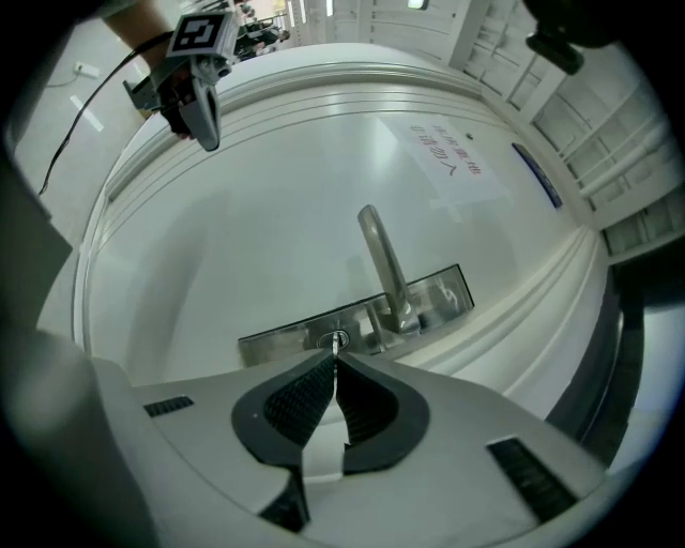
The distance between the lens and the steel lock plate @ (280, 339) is 19.1 cm.
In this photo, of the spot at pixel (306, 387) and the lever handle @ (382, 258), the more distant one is the lever handle @ (382, 258).
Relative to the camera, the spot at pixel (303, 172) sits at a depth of 26.2 cm.
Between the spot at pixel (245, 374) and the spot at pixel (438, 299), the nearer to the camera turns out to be the spot at pixel (245, 374).
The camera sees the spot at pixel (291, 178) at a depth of 25.9 cm.
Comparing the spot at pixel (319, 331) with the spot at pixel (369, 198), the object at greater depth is the spot at pixel (369, 198).
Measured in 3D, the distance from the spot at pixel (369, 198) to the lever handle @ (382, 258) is 14.6 cm.
